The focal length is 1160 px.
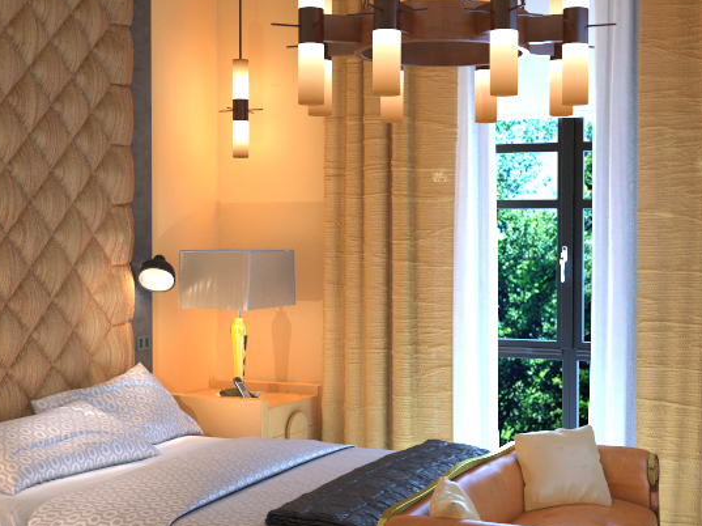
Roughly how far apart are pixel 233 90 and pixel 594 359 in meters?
2.41

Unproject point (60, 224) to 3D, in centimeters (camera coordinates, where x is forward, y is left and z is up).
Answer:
(536, 132, 18)

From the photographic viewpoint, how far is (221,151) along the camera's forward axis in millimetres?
6659

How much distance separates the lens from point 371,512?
391cm

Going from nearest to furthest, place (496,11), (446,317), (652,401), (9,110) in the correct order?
(496,11) → (9,110) → (652,401) → (446,317)

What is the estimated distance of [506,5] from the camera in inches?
140

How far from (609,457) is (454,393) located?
122 cm

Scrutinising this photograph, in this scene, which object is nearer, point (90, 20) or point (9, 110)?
point (9, 110)

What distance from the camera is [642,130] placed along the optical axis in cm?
547

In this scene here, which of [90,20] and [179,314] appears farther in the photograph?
[179,314]

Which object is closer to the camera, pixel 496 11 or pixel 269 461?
pixel 496 11

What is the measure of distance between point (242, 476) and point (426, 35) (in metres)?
1.84

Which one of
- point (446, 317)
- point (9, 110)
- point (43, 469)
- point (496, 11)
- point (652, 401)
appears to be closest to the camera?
point (496, 11)

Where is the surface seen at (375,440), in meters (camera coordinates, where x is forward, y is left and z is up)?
(6.03, -0.13, -0.92)

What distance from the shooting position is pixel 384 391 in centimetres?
605

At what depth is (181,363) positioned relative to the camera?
6371 millimetres

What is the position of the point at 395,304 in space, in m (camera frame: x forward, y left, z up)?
(5.98, -0.23, -0.21)

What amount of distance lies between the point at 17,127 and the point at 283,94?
5.92 feet

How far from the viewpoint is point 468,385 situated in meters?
5.88

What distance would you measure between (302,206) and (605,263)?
1749 mm

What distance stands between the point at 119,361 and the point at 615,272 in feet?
8.01

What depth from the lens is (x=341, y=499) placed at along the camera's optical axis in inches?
158

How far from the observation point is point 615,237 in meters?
5.53
